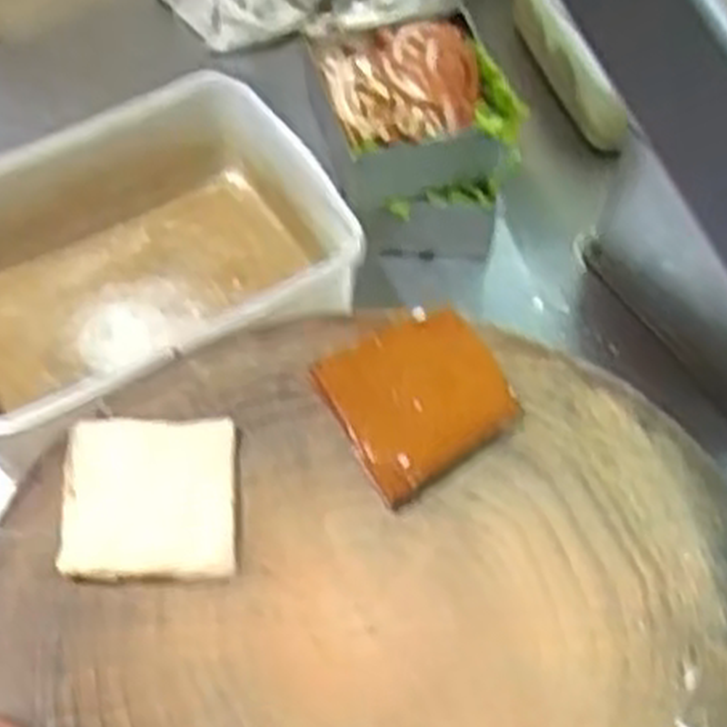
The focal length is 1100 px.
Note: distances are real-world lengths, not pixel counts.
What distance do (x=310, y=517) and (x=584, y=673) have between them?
7.19 inches

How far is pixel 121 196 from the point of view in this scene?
2.831 ft

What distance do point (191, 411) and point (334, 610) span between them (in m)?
0.15

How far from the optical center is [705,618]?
23.53 inches

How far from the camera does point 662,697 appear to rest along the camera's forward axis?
57.4 cm

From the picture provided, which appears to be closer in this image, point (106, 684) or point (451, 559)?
point (106, 684)

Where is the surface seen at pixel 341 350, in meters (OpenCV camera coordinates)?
(-0.014, -0.006, 0.689)

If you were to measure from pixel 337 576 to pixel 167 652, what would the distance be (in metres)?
0.11

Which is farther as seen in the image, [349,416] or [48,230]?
[48,230]

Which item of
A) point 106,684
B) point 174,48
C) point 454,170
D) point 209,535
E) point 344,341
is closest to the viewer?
point 106,684

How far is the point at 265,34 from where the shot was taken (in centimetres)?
100.8

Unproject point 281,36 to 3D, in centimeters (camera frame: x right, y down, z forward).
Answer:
(-6.9, -26.8, 99.3)

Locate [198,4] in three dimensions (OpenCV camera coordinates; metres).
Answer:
(-0.142, -0.302, 1.021)

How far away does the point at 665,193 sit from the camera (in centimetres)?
87.3

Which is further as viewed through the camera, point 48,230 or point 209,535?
point 48,230

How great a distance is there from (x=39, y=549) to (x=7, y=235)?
1.031 feet

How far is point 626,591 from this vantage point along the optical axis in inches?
24.28

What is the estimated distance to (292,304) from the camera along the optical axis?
730 millimetres

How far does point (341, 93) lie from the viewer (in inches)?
32.68

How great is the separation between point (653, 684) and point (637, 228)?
0.42m

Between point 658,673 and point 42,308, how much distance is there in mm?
510

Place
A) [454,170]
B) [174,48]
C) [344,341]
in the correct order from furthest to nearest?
[174,48] > [454,170] > [344,341]

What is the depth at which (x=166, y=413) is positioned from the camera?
674 millimetres
